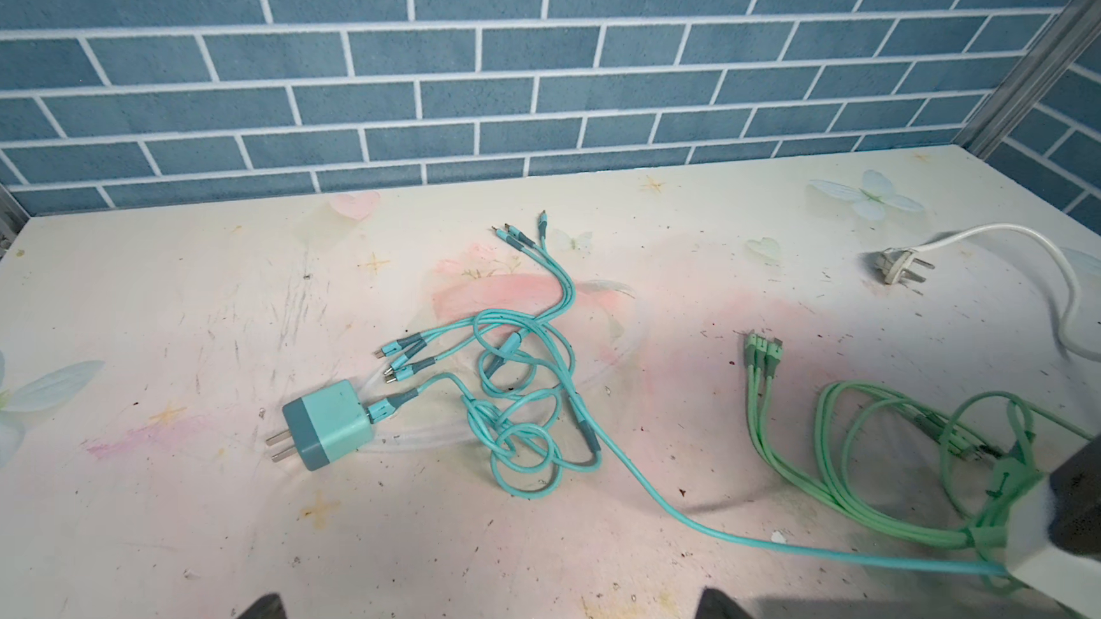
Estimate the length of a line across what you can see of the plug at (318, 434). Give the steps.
Physical span: about 4.3 cm
Opposite edges: (301, 397), (331, 461)
Span in pixels = sqrt((331 - 301)^2 + (461 - 397)^2) = 71 px
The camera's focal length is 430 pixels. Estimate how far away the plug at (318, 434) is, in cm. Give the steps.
Distance = focal length * physical span / span in pixels = 430 * 4.3 / 71 = 26.0 cm
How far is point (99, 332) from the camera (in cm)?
34.6
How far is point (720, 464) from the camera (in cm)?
29.4
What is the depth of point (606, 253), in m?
0.421
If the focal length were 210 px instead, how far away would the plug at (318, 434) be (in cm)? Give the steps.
Distance = focal length * physical span / span in pixels = 210 * 4.3 / 71 = 12.7 cm
